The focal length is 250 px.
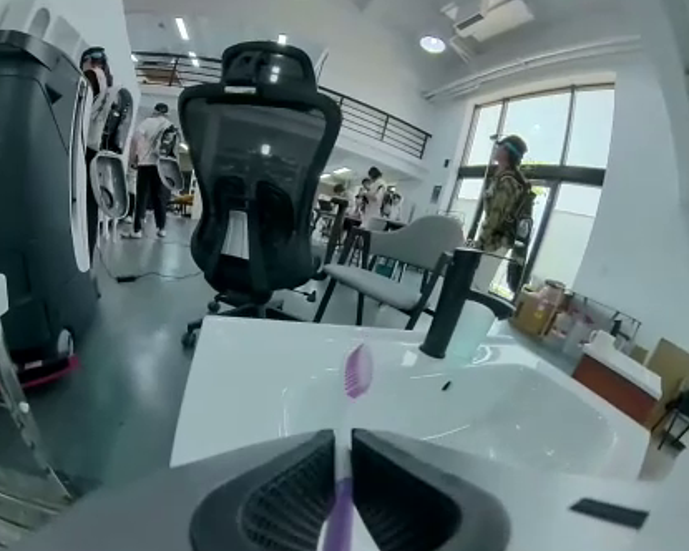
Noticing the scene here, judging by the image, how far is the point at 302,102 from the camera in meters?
0.60

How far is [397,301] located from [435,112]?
22.094 feet

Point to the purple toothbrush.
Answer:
(356, 372)

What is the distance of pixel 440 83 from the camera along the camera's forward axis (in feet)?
17.31

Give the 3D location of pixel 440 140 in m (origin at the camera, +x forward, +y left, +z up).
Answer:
(5.424, -2.224, 3.203)

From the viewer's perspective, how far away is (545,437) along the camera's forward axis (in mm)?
337

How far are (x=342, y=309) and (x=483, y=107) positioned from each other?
582.3 cm

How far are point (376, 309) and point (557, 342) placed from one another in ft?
8.13

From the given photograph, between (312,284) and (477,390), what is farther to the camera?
(312,284)

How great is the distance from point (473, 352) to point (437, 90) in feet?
22.01

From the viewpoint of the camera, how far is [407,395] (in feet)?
1.06

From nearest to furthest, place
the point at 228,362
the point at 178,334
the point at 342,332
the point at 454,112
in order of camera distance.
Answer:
the point at 228,362 → the point at 342,332 → the point at 178,334 → the point at 454,112

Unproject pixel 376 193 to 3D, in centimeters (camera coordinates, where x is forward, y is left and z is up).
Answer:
(374.5, -47.3, 124.8)

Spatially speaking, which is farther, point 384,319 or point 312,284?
point 384,319

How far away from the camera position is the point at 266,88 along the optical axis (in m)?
0.56

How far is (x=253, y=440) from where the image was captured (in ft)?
0.52

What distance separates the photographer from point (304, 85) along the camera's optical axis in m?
0.61

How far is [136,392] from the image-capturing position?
626 mm
